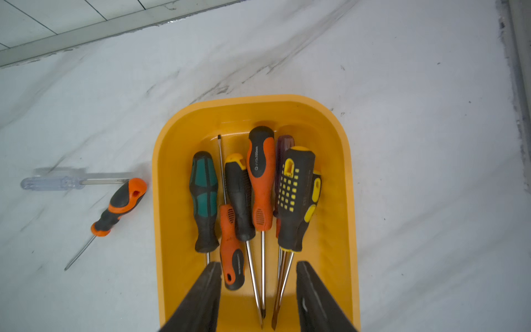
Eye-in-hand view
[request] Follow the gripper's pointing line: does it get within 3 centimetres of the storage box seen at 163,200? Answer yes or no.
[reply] No.
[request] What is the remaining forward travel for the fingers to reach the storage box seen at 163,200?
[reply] 7.2 centimetres.
